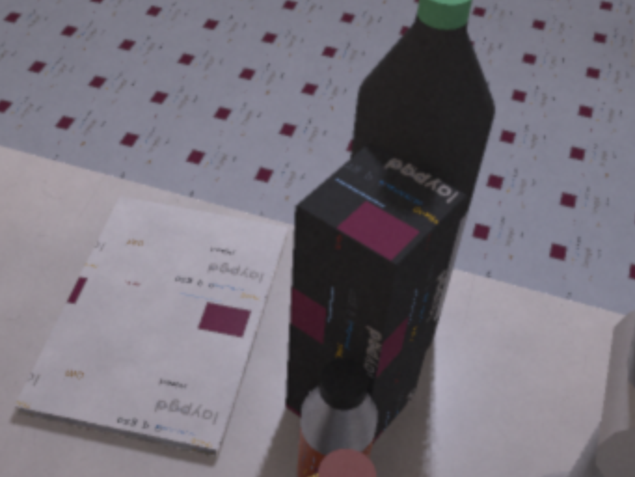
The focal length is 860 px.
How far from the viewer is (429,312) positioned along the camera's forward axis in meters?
0.58

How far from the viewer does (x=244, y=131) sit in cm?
212.6

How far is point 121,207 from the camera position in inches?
30.94

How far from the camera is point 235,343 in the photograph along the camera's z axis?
68.9cm

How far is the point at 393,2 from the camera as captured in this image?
2.55 metres

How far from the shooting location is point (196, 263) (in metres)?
0.74

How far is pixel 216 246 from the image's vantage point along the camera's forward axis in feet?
2.49

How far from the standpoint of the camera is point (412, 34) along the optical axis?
1.696 ft
